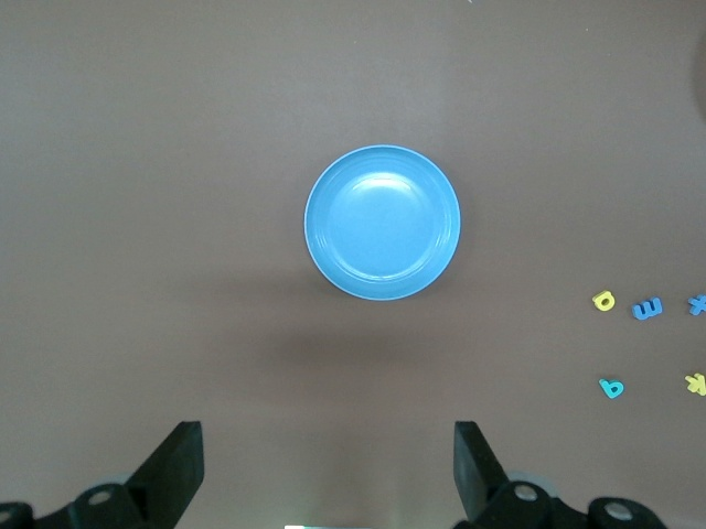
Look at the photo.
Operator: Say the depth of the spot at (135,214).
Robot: 554 mm
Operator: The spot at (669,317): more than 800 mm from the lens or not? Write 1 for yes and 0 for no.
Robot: 0
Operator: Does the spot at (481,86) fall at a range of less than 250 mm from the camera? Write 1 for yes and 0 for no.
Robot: 0
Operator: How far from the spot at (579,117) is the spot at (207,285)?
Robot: 532 mm
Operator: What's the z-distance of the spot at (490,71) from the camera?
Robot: 529 mm
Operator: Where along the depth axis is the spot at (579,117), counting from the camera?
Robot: 542 mm
